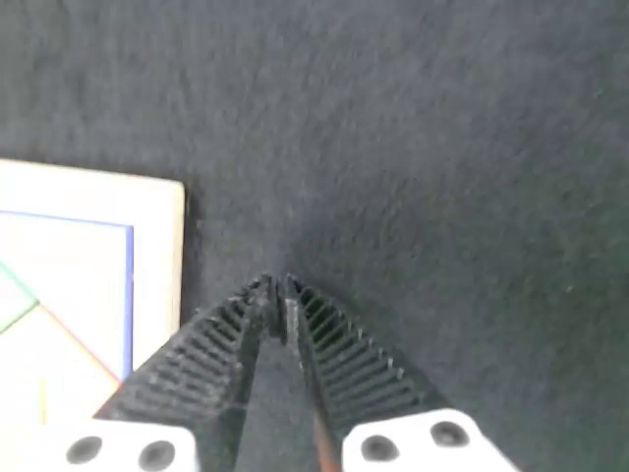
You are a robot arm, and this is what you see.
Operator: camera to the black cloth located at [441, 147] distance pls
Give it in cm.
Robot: 11.7
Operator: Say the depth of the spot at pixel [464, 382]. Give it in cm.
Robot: 13.3
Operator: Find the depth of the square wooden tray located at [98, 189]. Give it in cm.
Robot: 11.7
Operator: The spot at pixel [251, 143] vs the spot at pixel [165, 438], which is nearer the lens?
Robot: spot at pixel [165, 438]
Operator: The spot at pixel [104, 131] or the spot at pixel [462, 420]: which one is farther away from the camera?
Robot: spot at pixel [104, 131]
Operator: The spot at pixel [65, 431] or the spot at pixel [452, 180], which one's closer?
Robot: spot at pixel [65, 431]
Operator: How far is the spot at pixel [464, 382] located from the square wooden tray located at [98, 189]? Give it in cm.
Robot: 11.7
